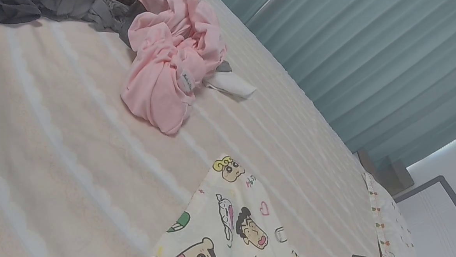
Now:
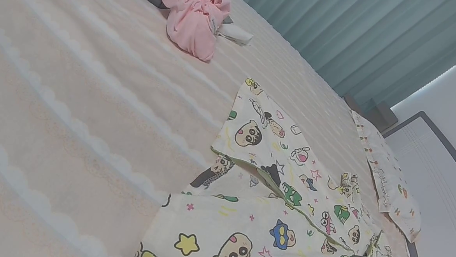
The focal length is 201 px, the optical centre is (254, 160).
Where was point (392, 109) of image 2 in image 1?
[408, 169]
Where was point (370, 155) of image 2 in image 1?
[382, 232]
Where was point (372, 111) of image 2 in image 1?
[386, 170]
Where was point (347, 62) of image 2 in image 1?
[364, 116]
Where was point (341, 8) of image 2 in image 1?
[362, 58]
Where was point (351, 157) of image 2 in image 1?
[359, 243]
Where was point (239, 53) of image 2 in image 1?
[230, 113]
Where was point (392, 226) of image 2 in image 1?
out of view
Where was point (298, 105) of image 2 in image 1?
[300, 183]
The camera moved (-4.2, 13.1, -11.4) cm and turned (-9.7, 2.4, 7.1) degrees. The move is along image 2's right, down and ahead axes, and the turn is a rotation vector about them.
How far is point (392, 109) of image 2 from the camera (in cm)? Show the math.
Same point in image 1: (408, 169)
Lens distortion: too large to triangulate
Estimated depth ~ 150.7 cm
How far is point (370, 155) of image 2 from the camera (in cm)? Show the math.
Same point in image 1: (382, 232)
Lens distortion: too large to triangulate
Estimated depth ~ 89.4 cm
